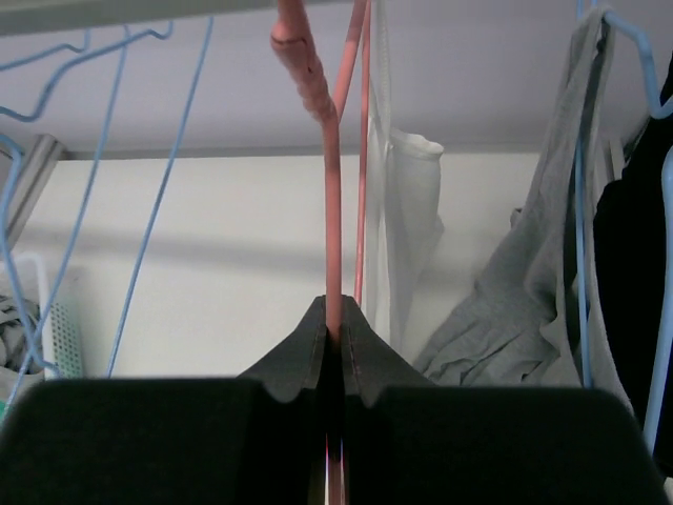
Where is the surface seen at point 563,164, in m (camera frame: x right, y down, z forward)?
(0.154, -0.064, 0.279)

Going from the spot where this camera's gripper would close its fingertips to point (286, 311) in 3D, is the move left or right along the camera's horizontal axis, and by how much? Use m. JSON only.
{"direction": "left", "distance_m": 0.073}

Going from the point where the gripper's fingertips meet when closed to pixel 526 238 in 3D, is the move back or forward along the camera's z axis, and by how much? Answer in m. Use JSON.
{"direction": "forward", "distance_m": 0.239}

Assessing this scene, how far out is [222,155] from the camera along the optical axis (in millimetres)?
764

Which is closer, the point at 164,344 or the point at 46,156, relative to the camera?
the point at 164,344

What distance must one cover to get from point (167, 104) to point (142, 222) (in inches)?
8.27

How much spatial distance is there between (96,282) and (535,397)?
795 mm

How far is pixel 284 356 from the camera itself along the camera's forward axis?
9.1 centimetres

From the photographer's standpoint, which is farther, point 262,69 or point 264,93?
point 264,93

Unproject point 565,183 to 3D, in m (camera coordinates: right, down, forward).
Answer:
(0.155, -0.051, 0.278)

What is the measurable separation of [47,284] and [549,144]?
65.8cm

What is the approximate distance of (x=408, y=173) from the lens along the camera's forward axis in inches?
10.93

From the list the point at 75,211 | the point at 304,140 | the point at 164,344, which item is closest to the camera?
the point at 164,344

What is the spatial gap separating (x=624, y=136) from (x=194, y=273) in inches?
26.55

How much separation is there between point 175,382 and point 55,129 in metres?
0.988

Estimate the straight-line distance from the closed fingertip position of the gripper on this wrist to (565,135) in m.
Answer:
0.217

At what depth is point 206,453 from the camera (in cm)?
3.0

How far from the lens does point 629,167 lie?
341mm

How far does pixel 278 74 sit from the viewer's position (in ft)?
1.943

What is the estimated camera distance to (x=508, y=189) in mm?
602

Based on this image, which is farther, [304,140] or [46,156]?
[46,156]

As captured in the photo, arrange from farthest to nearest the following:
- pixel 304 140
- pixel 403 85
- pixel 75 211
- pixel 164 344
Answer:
1. pixel 75 211
2. pixel 304 140
3. pixel 164 344
4. pixel 403 85

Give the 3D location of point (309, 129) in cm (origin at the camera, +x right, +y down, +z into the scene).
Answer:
(-4.7, -21.5, 68.9)

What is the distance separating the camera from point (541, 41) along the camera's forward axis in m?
0.484

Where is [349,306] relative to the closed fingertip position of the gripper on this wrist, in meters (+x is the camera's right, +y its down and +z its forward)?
(0.005, -0.002, -0.017)

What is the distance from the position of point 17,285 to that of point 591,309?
73.4cm

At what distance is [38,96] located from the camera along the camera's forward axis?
2.368 feet
